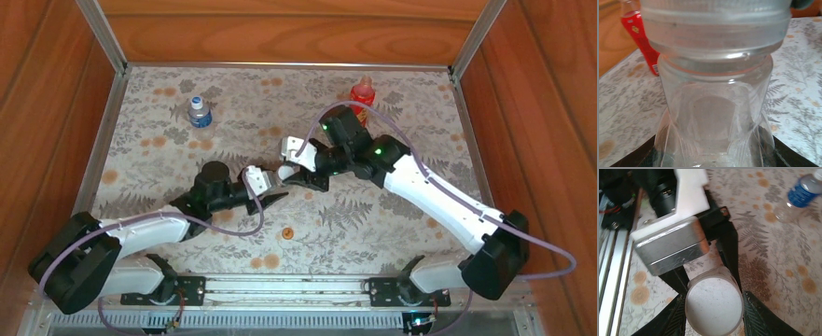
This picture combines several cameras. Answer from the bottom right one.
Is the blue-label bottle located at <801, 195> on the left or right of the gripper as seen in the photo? right
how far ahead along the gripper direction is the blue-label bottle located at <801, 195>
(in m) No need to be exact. roughly 0.27 m
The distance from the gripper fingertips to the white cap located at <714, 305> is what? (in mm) roughly 7 mm
